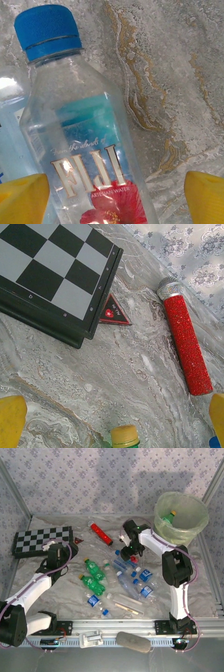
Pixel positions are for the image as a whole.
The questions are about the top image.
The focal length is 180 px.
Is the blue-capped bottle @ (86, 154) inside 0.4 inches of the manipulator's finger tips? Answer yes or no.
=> no
